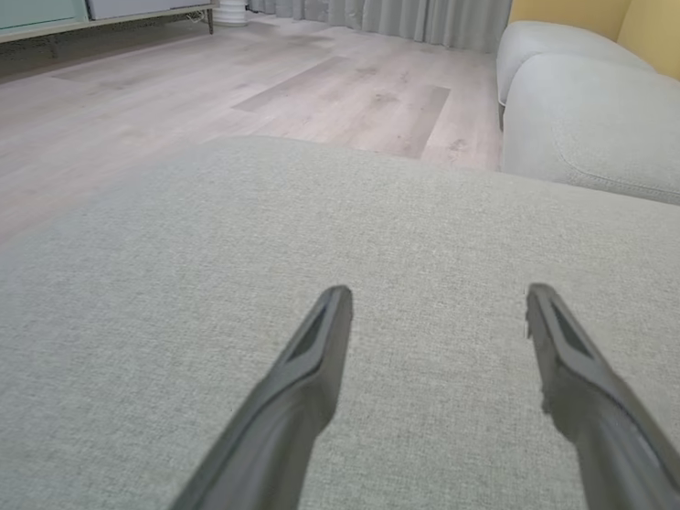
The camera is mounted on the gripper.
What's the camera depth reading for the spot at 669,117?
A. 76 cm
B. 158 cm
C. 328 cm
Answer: A
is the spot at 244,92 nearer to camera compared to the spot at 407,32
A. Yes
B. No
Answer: A
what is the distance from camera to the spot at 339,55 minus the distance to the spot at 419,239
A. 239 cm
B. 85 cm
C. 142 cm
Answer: A
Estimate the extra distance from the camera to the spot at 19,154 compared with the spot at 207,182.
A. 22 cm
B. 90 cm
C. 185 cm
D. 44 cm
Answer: B
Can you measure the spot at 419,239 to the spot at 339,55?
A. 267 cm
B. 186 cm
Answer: A
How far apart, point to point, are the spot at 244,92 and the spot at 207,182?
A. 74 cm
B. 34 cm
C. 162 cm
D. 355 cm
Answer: C
